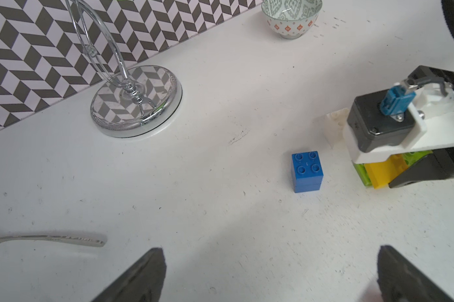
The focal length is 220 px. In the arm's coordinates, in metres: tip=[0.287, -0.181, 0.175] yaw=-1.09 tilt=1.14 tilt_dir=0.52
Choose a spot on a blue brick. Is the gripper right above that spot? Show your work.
Blue brick: at (306, 173)
Where the gripper would land: (271, 285)
Offset right in the image ~ 0.046 m
Offset up in the image ~ 0.094 m
Image right, in the arm's axes = (cos(yaw), sin(yaw)) = (cos(-1.09), sin(-1.09)) = (0.462, -0.887)
Image up, in the arm's axes = (-sin(yaw), cos(yaw)) = (0.887, 0.462)
Move = offset right * image right + offset up * image up = 0.046 * (0.462, -0.887) + 0.094 * (0.887, 0.462) = (0.105, 0.003) m
New position = tip + move = (0.287, -0.181) + (0.105, 0.003) = (0.392, -0.178) m
Distance to move = sqrt(0.105**2 + 0.003**2) = 0.105 m
Lined up (within 0.02 m)? 0.105 >= 0.02, so no
